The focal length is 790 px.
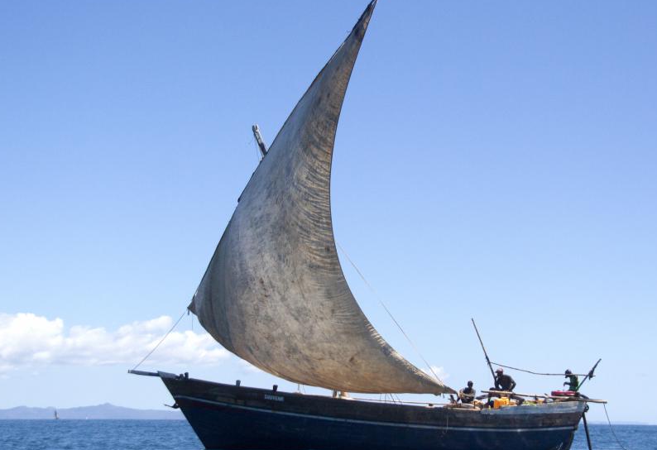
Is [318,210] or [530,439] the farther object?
[530,439]

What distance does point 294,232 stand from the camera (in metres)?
23.8

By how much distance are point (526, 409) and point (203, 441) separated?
1169 centimetres

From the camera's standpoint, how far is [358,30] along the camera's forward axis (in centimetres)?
2371

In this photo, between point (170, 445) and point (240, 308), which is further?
point (170, 445)

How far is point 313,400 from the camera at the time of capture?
24.6 metres

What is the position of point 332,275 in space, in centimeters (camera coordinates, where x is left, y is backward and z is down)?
(-11, -2379, 154)

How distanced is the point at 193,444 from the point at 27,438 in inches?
699

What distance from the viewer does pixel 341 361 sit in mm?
24800

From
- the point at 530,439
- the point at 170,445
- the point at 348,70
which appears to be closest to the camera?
the point at 348,70

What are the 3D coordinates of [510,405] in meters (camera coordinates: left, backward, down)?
(-6.57, -28.40, 6.54)

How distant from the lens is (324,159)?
2346 centimetres

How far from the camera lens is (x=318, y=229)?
77.7 feet

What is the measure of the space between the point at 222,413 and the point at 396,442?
5.82m

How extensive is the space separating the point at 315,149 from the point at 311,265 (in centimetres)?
349

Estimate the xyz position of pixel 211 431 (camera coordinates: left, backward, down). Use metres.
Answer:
(3.76, -25.31, 6.63)

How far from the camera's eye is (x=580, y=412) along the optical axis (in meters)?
30.9

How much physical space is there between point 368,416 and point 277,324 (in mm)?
4240

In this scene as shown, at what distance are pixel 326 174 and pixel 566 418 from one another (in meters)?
14.8

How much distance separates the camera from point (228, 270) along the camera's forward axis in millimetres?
24785

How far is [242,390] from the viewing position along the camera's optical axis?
24.6 m

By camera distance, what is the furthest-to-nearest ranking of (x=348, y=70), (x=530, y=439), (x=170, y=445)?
(x=170, y=445) > (x=530, y=439) > (x=348, y=70)
